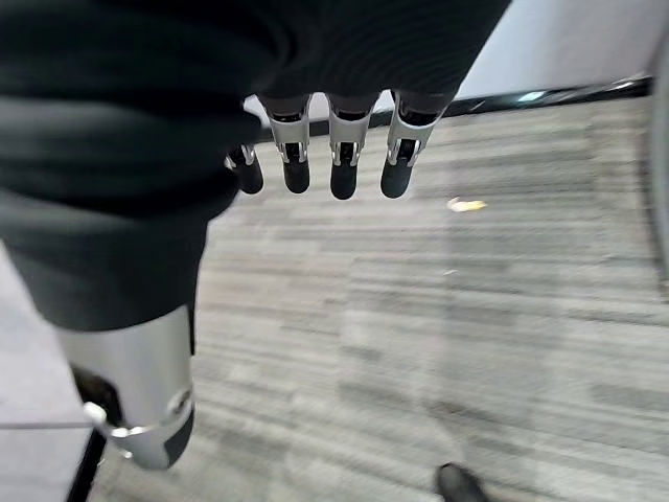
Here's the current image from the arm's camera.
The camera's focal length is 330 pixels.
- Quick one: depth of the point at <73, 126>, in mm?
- 43 mm
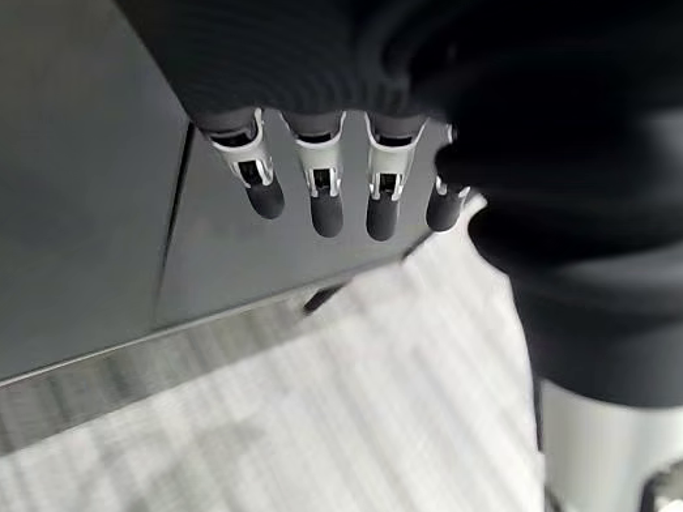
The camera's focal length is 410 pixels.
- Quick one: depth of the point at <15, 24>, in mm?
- 180 mm
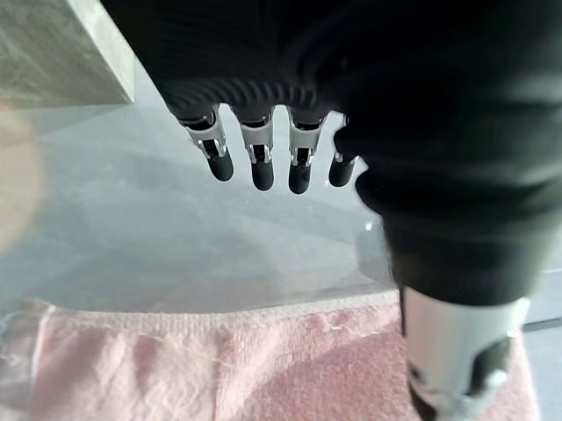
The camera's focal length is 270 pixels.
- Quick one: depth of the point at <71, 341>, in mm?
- 204 mm
